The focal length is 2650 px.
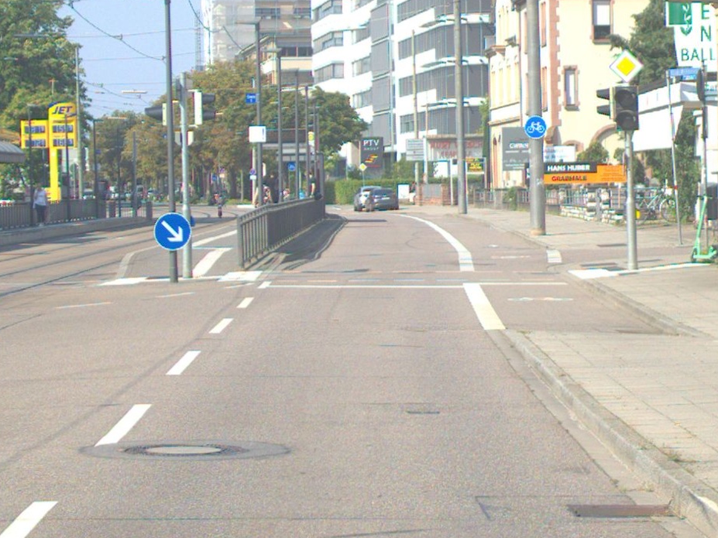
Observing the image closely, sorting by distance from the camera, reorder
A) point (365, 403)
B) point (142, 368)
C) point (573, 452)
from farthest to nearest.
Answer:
1. point (142, 368)
2. point (365, 403)
3. point (573, 452)

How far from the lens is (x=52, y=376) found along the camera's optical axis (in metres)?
22.3

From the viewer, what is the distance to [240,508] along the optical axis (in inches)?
517

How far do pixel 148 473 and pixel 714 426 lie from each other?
3724mm

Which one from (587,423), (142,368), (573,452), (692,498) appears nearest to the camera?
(692,498)

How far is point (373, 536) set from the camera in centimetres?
1199

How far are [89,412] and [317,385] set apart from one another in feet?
8.78

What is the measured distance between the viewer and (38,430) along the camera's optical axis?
1746 centimetres

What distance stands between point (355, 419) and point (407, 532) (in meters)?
5.99

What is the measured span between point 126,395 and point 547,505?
7.28m

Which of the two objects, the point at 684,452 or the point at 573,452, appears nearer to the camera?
the point at 684,452

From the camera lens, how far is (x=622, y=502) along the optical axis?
532 inches

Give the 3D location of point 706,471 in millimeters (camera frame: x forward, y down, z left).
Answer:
(13960, 1056, -1833)

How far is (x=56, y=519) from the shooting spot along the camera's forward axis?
1266 centimetres

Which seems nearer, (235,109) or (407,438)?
(407,438)

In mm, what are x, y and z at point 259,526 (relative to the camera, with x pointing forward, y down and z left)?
(12466, 1194, 463)

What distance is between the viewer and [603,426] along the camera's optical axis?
17679mm

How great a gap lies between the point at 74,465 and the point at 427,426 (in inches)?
128

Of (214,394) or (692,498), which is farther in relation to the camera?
(214,394)

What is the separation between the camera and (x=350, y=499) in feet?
44.3

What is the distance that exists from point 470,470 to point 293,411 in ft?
12.2

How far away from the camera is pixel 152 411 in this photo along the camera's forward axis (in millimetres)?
18546

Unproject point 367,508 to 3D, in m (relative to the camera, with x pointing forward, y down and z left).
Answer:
(13.17, 1.18, -0.04)
